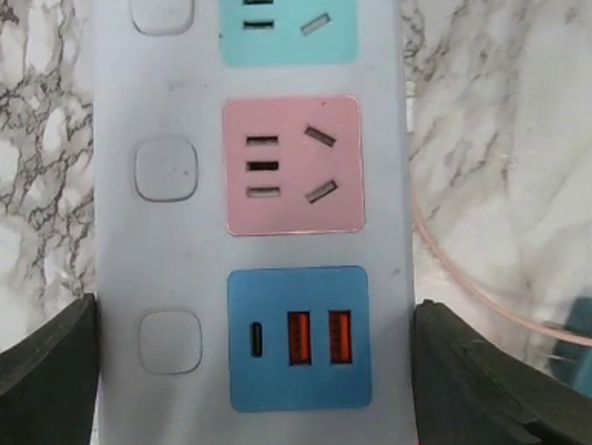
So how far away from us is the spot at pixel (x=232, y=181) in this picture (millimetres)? 145mm
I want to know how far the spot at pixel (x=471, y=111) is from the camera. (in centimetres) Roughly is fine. 25cm
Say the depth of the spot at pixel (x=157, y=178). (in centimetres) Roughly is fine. 15cm
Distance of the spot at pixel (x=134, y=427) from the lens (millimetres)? 141mm
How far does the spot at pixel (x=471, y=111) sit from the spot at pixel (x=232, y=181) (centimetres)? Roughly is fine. 14cm
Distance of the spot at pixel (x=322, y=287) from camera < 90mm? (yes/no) No
